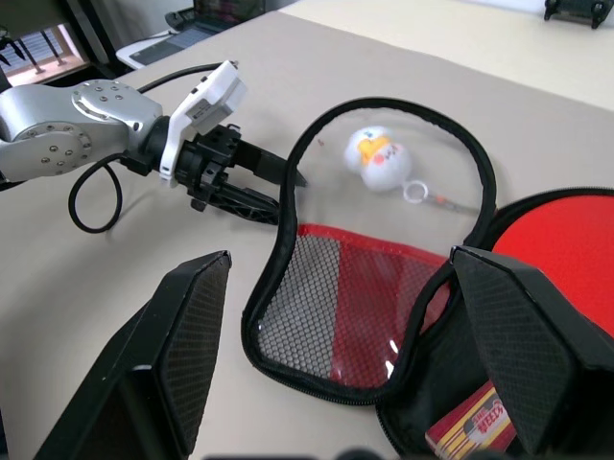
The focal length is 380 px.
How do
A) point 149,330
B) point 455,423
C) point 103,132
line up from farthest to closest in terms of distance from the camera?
point 103,132 > point 455,423 > point 149,330

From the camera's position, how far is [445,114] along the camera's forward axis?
0.428 meters

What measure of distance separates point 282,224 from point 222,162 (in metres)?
0.079

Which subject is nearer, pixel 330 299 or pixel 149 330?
pixel 149 330

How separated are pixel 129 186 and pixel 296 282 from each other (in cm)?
24.0

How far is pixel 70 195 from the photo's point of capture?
1.242 feet

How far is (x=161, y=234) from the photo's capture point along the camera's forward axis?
1.184ft

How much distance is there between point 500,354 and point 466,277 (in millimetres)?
23

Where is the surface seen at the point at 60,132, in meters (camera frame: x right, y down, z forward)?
(-0.183, -0.076, 0.280)

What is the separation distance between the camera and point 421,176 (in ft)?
1.200

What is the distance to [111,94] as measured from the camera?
0.325 m

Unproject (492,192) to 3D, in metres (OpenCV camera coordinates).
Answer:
(0.164, -0.035, 0.325)

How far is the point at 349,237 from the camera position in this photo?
12.40 inches

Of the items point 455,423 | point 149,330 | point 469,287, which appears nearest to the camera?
point 149,330

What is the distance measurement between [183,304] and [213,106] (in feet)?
0.881

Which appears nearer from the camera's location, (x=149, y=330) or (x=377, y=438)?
(x=149, y=330)

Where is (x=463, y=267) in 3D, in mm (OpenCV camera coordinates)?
(42, 9, 100)

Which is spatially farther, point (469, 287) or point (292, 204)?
point (292, 204)

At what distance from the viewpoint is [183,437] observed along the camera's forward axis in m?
0.068

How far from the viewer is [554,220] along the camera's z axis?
0.302m

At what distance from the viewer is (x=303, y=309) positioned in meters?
0.282

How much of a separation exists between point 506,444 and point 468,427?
0.020 metres
